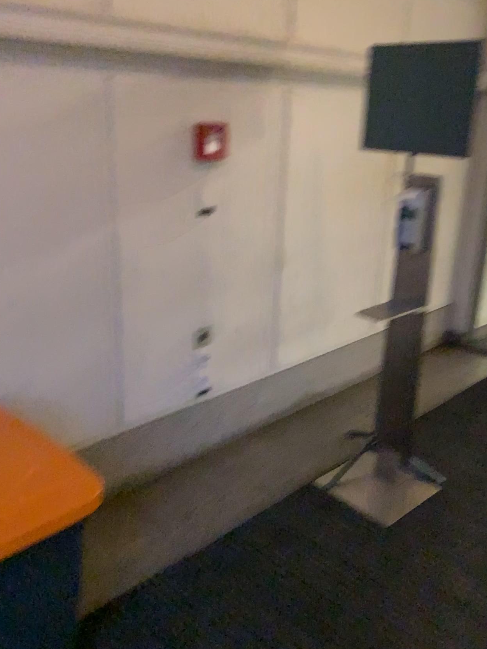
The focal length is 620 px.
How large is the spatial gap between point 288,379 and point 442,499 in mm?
986

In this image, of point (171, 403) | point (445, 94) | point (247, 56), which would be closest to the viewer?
point (445, 94)

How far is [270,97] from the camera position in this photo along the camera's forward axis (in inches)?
106

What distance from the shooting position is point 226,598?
209 centimetres

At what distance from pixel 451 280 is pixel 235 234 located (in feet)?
7.10

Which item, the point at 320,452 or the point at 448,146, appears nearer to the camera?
the point at 448,146

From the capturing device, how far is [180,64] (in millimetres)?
2269

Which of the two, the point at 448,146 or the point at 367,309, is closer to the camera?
the point at 448,146

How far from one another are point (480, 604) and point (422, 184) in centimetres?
148

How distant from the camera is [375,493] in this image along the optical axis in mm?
2697

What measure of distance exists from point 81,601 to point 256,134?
1931mm

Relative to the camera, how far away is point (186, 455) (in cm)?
287

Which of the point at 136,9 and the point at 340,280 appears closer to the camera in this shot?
the point at 136,9

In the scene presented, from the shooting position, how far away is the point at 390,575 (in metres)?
2.23

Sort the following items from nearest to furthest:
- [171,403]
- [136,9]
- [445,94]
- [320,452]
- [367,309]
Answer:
[136,9]
[445,94]
[171,403]
[320,452]
[367,309]

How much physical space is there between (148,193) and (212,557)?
4.51 ft

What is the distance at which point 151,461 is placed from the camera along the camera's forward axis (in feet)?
8.94

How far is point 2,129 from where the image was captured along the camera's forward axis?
189 centimetres

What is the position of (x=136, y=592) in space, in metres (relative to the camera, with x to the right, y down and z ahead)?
(-0.36, 0.90, 2.10)

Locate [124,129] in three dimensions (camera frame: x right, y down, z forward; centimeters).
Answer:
(-42, -69, 220)

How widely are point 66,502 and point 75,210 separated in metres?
1.06

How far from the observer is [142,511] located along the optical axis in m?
2.52

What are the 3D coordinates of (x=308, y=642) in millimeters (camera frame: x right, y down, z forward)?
(203, 987, 1935)
